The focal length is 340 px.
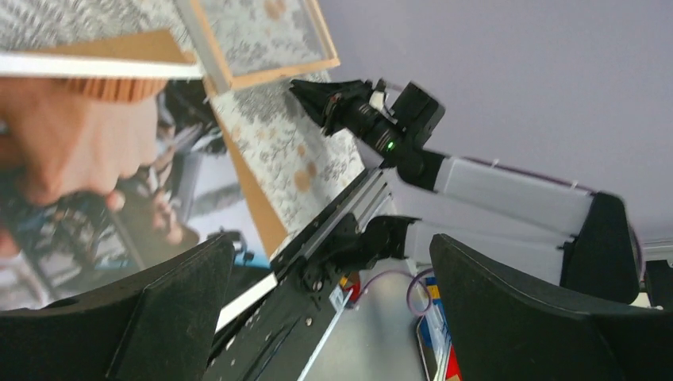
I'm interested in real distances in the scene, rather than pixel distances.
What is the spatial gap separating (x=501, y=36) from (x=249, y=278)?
61.0 centimetres

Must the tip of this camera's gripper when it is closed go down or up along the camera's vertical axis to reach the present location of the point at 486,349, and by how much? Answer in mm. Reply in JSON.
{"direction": "down", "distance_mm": 24}

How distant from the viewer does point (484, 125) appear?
71.0 centimetres

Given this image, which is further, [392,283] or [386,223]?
[392,283]

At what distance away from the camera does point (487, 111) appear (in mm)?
696

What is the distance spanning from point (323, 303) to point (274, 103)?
0.326 m

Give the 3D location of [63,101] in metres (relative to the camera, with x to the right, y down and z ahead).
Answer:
(-0.241, -0.081, 0.296)

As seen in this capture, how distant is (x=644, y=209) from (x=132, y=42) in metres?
0.900

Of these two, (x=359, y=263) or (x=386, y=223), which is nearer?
(x=386, y=223)

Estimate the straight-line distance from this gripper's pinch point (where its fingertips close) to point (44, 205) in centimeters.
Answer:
26.2

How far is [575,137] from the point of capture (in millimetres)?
658

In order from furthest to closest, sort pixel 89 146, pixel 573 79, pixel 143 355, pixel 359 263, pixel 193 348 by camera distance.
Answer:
pixel 573 79, pixel 359 263, pixel 89 146, pixel 193 348, pixel 143 355

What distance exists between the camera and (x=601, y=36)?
22.73 inches

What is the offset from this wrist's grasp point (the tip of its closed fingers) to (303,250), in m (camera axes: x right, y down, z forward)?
(-0.051, 0.068, 0.380)

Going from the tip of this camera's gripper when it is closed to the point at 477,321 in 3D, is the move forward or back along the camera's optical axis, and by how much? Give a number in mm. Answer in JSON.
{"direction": "back", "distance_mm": 49}

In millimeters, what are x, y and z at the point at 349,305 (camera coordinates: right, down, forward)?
(20, 197, 600)

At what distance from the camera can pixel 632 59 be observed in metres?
0.576

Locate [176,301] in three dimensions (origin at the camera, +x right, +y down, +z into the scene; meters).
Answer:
(-0.045, 0.030, 0.095)

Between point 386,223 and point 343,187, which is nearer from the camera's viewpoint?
point 386,223

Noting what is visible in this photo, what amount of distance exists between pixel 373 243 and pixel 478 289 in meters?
0.423

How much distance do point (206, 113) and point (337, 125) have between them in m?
0.214

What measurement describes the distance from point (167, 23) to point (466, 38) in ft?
1.717

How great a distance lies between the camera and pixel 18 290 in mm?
248

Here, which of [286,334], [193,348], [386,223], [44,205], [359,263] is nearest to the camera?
[193,348]

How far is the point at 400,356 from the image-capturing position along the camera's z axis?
2.348 feet

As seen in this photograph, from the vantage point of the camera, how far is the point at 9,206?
0.831 ft

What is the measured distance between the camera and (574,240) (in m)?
0.390
